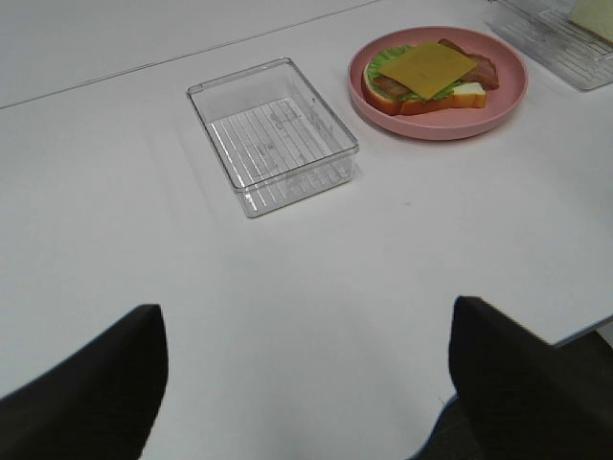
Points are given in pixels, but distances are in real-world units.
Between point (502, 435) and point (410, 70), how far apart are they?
1.722ft

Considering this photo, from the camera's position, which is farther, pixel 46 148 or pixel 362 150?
pixel 46 148

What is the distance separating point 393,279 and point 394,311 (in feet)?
0.11

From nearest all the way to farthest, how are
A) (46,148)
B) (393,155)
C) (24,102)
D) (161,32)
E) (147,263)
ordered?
(147,263) < (393,155) < (46,148) < (24,102) < (161,32)

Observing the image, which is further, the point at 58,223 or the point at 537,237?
the point at 58,223

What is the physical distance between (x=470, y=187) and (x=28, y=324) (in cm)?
43.3

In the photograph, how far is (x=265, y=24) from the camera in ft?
2.42

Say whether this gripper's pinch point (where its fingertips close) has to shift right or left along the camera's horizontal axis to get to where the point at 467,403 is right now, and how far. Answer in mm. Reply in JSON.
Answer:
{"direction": "right", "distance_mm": 38}

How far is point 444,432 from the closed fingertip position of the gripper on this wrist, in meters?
0.27

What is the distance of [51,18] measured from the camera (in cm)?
80.5

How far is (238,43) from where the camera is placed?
0.71m

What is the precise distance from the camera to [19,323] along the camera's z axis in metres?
0.42

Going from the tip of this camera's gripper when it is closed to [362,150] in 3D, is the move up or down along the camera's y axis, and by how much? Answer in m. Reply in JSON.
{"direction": "up", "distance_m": 0.097}

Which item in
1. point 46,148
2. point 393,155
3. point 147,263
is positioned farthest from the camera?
point 46,148

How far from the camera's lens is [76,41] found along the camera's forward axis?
746mm

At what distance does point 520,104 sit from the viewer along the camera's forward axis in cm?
56.3

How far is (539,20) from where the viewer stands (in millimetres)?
635

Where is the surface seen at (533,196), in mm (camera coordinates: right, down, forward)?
(225, -12, 470)

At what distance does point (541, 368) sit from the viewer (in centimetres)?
8.4

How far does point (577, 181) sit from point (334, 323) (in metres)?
0.29

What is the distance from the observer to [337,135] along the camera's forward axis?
0.51m

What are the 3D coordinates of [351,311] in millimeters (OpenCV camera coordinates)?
(40, 87, 400)

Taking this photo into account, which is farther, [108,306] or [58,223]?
[58,223]

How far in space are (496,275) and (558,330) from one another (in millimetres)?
63

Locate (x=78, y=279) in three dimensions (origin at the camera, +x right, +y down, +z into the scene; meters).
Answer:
(-0.211, 0.065, 0.443)

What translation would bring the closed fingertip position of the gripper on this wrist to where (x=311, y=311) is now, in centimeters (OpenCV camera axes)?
(0.6, 5.6, 28.2)

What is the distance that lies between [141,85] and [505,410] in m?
0.65
